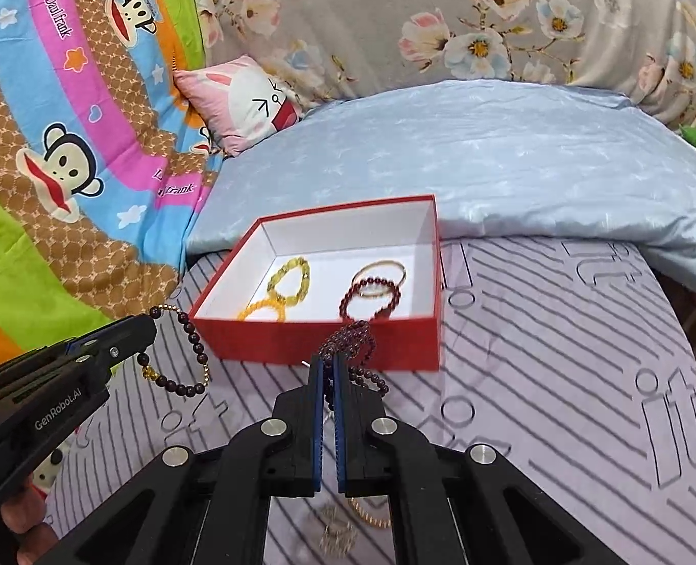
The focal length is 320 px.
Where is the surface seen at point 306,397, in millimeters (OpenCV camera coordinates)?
(-13, 36, 93)

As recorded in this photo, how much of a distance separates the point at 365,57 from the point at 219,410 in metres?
1.09

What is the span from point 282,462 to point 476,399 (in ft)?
0.64

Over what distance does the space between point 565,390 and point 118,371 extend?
50.1 centimetres

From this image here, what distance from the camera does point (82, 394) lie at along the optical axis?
81mm

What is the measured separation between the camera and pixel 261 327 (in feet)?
0.83

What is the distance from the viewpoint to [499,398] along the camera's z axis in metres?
0.21

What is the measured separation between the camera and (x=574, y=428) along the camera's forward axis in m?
0.17

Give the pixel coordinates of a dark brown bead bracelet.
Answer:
(184, 353)

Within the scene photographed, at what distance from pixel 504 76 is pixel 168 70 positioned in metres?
1.06

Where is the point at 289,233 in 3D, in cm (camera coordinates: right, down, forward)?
(-7.7, -6.5, 41.4)

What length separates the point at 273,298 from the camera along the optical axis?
371mm

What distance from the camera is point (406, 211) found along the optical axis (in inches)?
14.08

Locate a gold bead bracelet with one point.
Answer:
[371, 513]

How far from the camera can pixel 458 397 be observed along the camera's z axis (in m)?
0.23

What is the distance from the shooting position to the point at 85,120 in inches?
16.43

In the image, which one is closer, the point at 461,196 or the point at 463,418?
the point at 463,418

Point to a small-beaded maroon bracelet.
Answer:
[352,347]

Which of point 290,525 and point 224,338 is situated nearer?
point 290,525

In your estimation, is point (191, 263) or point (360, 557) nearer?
point (360, 557)

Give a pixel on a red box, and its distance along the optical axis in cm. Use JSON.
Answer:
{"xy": [276, 342], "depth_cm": 26.4}
